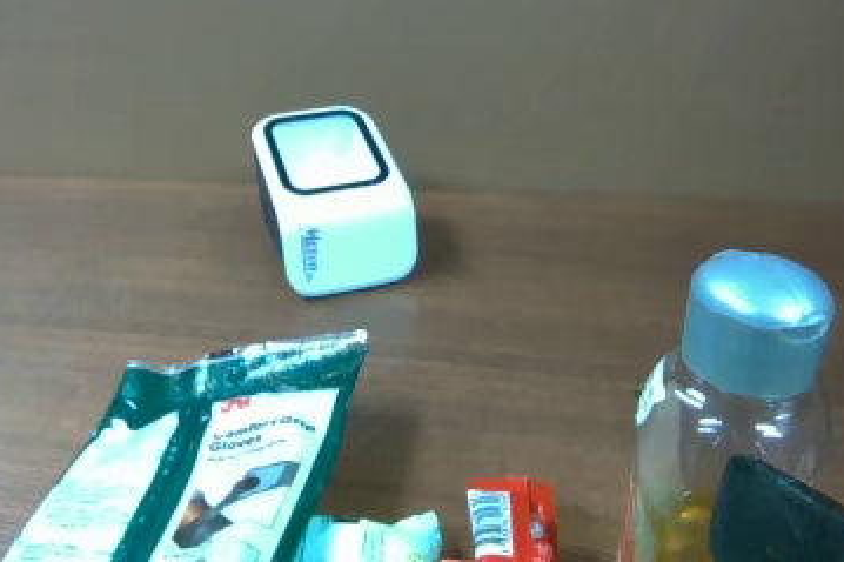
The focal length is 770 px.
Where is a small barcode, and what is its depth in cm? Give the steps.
Position in the image: (485, 504)
Endpoints: (489, 491), (492, 555)
Apparent size = √((492 − 489)² + (555 − 491)²) = 64 px
Real size ≈ 2.4 cm
Distance = focal length × real size / apparent size = 770 × 2.4 / 64 = 28.9 cm
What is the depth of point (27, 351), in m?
0.453
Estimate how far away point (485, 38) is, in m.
0.573
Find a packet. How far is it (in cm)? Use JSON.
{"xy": [151, 551], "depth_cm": 29.2}
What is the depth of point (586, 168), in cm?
60.3
